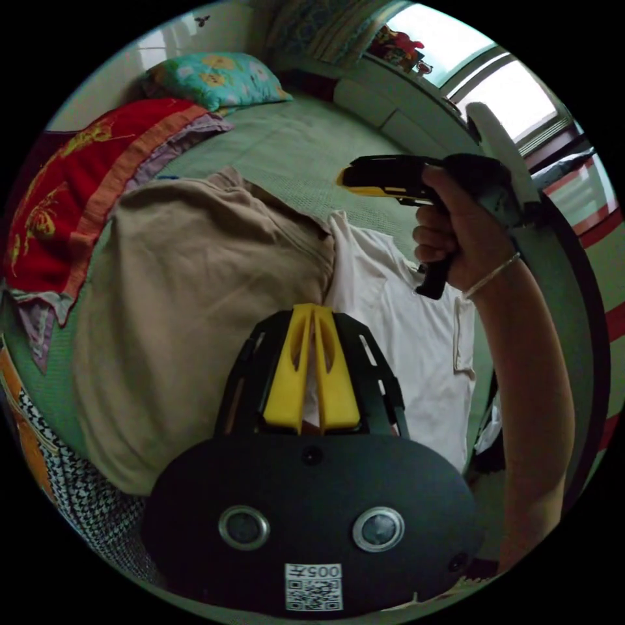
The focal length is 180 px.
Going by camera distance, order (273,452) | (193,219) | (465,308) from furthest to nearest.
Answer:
(465,308) → (193,219) → (273,452)

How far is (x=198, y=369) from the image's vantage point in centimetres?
16.6

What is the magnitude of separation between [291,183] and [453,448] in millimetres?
831

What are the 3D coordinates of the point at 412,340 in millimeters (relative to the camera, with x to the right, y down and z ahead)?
(211, 49, 367)

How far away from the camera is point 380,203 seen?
1.494 ft

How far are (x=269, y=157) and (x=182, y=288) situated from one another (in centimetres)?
43.3

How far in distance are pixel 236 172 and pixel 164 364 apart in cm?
25.7

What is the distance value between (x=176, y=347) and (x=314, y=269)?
18.7 centimetres

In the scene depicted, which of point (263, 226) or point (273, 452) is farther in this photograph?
point (263, 226)

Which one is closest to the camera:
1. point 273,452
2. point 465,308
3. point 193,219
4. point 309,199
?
point 273,452

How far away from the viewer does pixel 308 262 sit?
229 mm

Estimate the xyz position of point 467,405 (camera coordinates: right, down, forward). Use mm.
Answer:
(457, 264, 402)

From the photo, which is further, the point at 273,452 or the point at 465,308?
the point at 465,308

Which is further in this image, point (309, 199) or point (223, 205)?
point (309, 199)

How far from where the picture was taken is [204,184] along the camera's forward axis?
0.16m

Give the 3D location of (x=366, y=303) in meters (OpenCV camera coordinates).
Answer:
(0.092, -0.026, 0.322)

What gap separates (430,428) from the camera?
1.125ft

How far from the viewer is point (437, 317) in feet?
1.38

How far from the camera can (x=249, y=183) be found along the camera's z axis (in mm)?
217

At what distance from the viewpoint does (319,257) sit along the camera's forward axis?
9.30 inches

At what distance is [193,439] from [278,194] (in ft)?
1.46

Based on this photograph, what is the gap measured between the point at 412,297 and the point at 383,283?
93 millimetres

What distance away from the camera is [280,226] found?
0.22 metres
